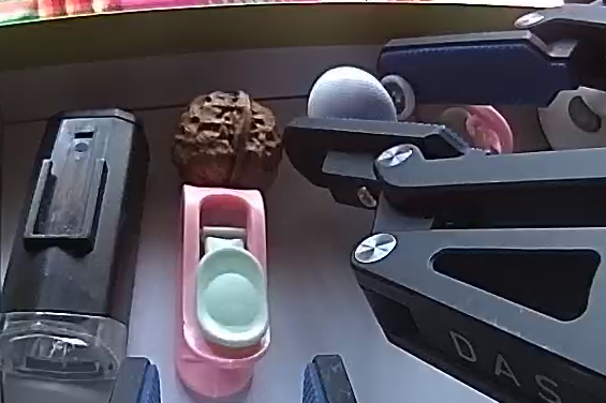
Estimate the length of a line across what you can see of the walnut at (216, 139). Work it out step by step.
Real size ≈ 2.6 cm
Opposite edges: (173, 139), (281, 139)
Size in the image = 281 - 173 = 108 px
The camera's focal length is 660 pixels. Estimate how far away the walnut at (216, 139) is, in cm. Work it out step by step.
Distance from the camera = focal length · real size / size in the image = 660 · 2.6 / 108 = 15.9 cm
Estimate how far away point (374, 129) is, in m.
0.137
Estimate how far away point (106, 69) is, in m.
0.174
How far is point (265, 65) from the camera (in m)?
0.185
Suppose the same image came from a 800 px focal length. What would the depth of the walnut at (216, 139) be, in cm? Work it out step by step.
Distance from the camera = focal length · real size / size in the image = 800 · 2.6 / 108 = 19.3 cm
